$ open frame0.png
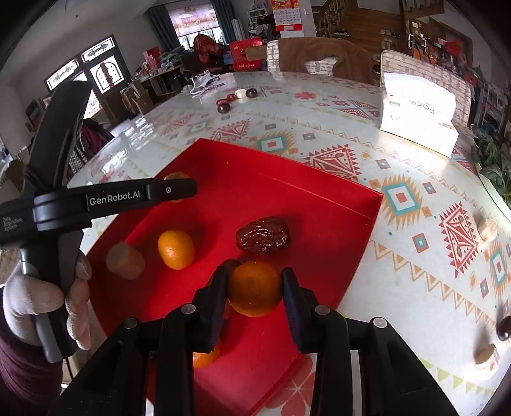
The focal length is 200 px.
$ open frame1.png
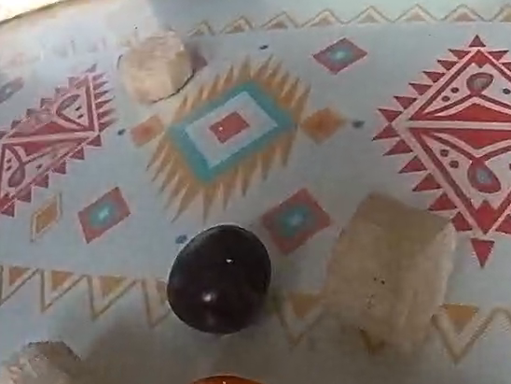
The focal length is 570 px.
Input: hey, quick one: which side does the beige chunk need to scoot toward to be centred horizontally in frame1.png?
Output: left
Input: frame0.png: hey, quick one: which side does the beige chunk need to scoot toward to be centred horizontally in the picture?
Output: right
